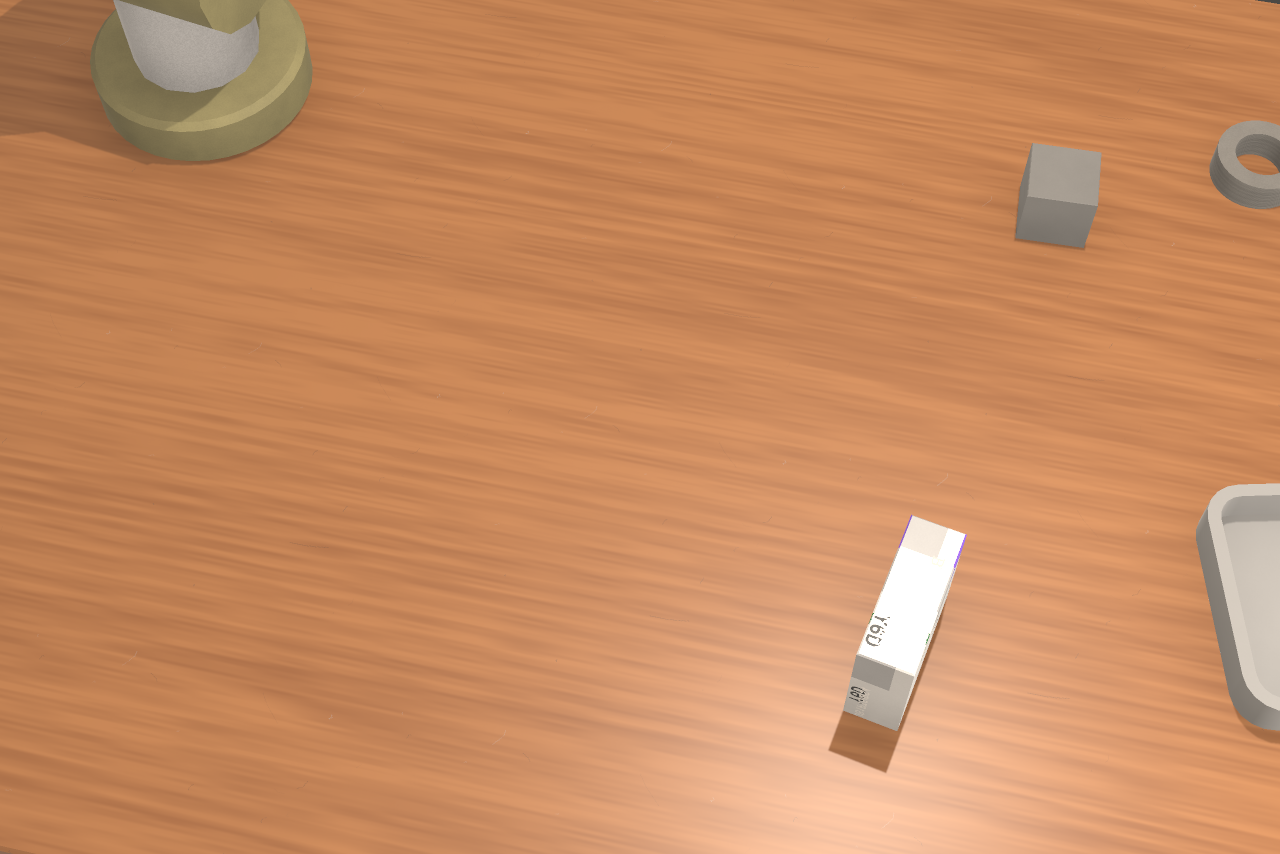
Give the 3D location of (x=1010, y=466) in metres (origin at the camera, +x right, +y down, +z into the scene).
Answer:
(0.204, 0.022, 0.990)

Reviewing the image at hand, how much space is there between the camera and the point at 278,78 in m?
1.093

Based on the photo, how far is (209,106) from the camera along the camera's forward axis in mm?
1082

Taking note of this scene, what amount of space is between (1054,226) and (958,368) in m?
0.109

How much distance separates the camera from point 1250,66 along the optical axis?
1.142 metres

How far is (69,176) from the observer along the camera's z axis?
1099mm

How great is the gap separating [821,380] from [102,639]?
0.414 meters

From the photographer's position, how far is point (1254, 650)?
92.9cm

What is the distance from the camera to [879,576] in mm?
955

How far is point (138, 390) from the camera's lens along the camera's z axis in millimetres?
1018

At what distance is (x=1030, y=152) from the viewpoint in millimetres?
1059

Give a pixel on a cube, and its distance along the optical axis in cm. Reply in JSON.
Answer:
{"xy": [1058, 195], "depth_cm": 103.7}

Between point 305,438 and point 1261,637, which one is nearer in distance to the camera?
point 1261,637

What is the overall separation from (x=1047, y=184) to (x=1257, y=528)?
0.229 metres

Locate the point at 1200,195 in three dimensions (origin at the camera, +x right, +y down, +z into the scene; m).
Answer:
(0.338, -0.140, 1.088)

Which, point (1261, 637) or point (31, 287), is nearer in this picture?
point (1261, 637)

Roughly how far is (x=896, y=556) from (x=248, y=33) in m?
0.511

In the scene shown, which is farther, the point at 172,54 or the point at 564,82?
the point at 564,82
